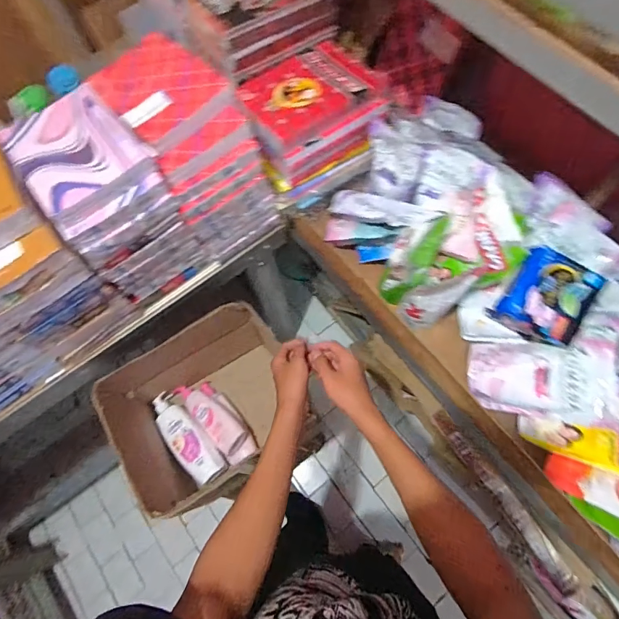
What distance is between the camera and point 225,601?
0.399 m

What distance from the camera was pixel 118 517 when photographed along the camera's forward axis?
1.419 m

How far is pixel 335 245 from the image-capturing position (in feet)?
2.635

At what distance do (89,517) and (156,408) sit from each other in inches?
28.66

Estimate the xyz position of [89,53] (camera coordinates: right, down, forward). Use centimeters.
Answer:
(-51.7, -60.1, 94.4)

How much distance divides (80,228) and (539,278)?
688mm

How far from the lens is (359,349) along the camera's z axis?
3.852 ft

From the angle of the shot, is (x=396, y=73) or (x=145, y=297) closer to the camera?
(x=145, y=297)

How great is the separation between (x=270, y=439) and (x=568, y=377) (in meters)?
0.473

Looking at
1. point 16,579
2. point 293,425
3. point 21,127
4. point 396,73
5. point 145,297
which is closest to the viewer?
point 293,425

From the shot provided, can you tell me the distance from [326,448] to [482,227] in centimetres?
102.3

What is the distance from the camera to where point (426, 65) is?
82.5 centimetres

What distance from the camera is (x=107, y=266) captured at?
64.9cm

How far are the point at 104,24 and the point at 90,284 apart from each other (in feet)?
2.227

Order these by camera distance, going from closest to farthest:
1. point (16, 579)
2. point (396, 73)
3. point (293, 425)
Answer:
1. point (293, 425)
2. point (396, 73)
3. point (16, 579)

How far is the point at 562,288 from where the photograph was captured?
61.1cm

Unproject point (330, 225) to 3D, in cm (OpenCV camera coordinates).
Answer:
(4.1, -16.7, 80.3)

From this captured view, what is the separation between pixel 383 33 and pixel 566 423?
2.807ft

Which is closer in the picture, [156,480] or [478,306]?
[478,306]

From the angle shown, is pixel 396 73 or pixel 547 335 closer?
pixel 547 335

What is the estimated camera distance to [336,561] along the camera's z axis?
44.50 inches

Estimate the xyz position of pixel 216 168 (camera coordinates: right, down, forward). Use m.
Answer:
(-0.154, -0.232, 0.662)

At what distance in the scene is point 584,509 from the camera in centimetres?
62.9
